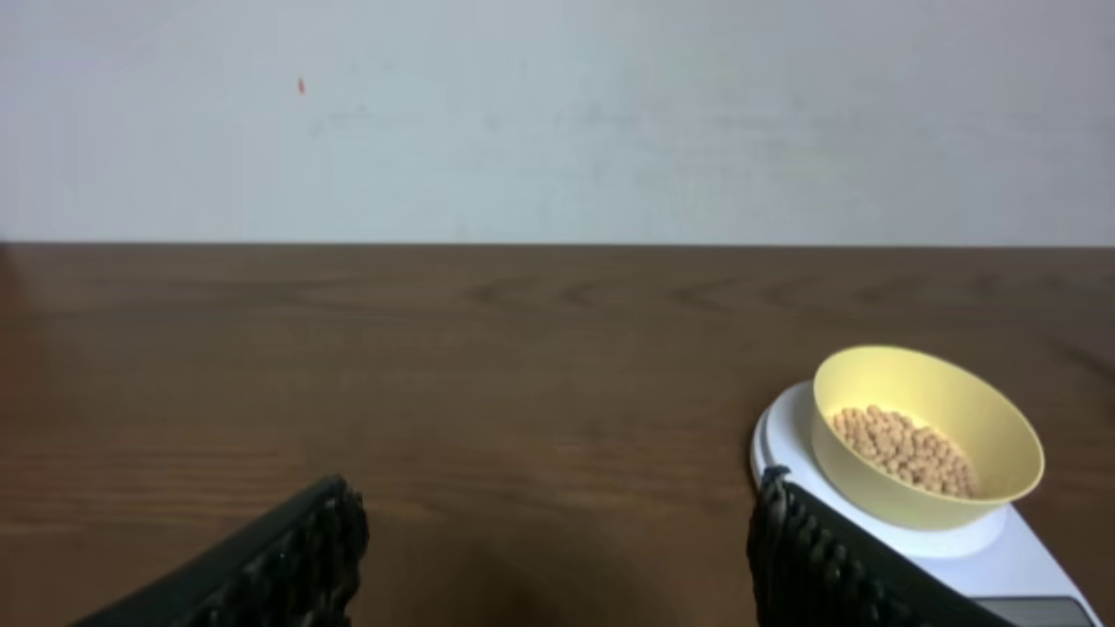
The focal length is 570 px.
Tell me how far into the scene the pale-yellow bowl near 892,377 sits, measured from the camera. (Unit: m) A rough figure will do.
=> about 0.37 m
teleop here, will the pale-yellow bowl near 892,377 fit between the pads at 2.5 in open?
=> nope
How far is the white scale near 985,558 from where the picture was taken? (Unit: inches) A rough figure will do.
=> about 12 in
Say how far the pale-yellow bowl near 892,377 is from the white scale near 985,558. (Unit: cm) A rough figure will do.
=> about 11 cm
